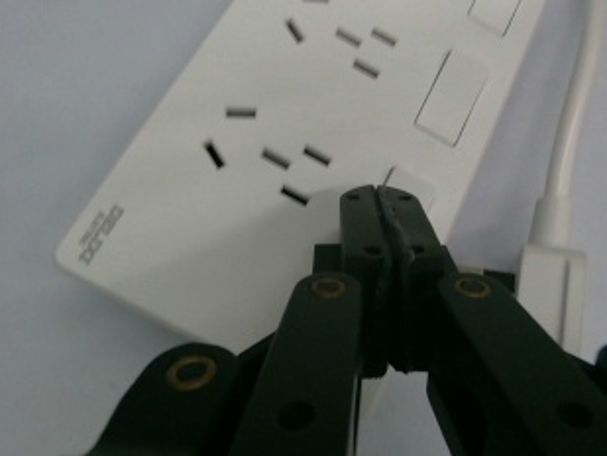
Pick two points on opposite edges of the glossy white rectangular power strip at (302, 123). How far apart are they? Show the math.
Physical size ≈ 8.5 cm
Edges: (199, 50), (449, 227)
Size in the image = √((449 - 199)² + (227 - 50)²) = 306 px
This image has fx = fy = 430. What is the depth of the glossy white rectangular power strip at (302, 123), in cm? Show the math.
Distance = focal length × physical size / size in the image = 430 × 8.5 / 306 = 11.9 cm
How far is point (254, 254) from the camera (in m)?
0.108
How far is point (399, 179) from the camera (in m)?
0.120
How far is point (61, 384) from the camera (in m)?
0.115
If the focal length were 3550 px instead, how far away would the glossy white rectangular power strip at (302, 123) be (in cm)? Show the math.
Distance = focal length × physical size / size in the image = 3550 × 8.5 / 306 = 98.6 cm
